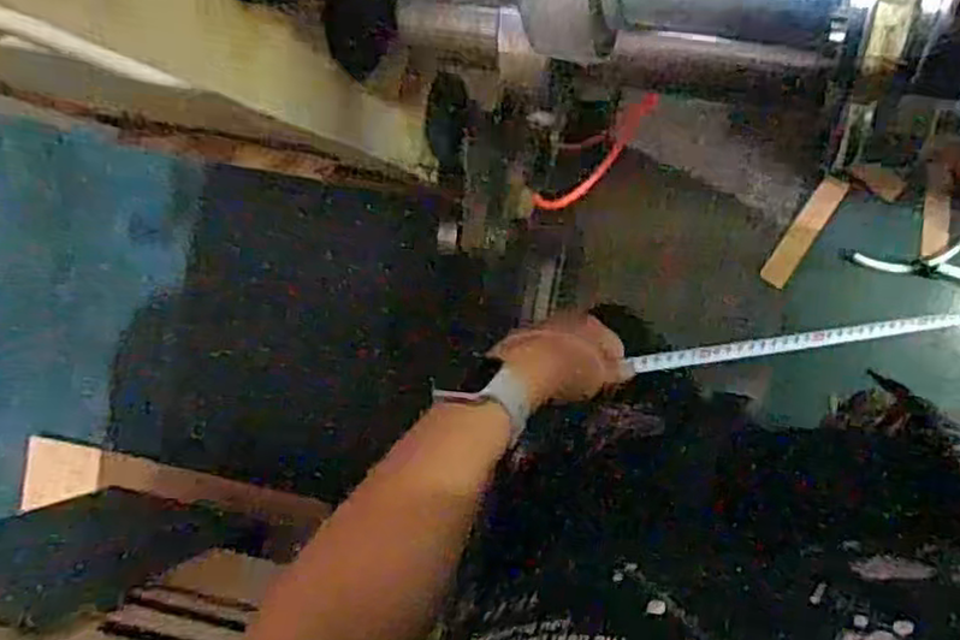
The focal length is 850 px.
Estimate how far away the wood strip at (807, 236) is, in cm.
135.8
